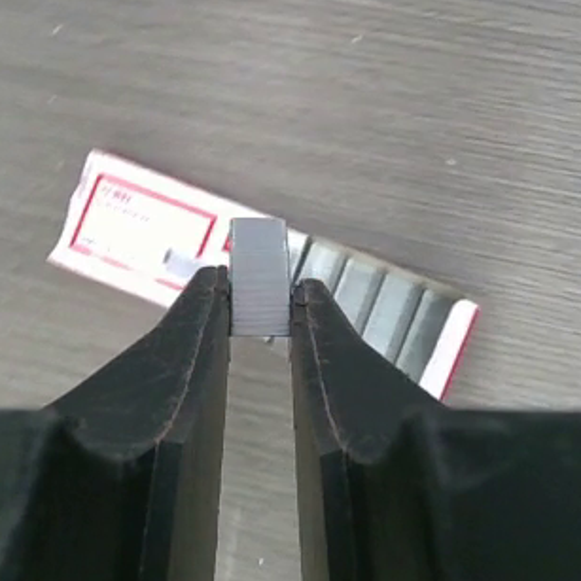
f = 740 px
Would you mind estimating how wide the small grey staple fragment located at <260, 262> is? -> 0.011 m.
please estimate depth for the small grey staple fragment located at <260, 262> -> 0.146 m.
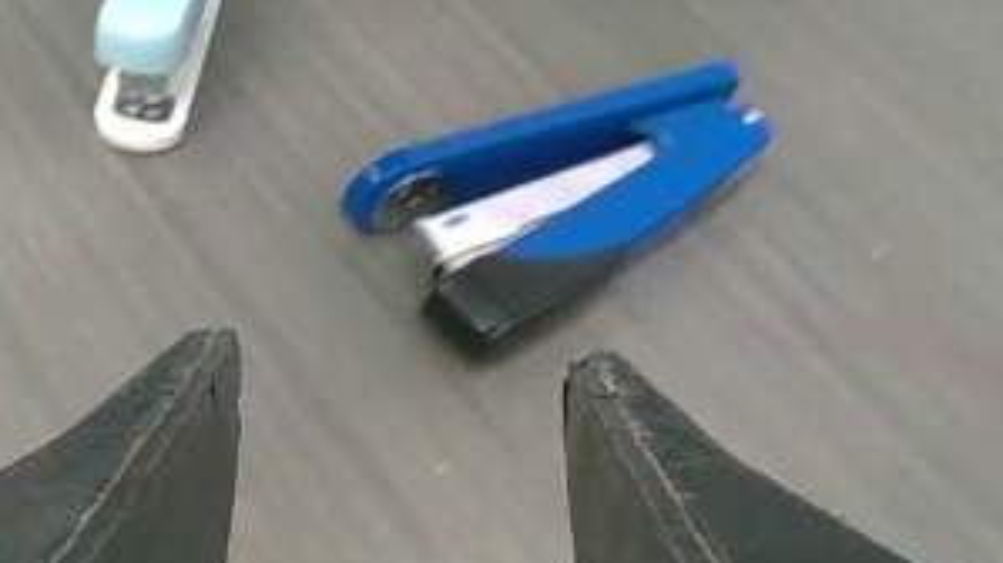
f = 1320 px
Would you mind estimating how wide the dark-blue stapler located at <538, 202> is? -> 0.059 m.
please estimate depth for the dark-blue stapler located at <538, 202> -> 0.419 m.
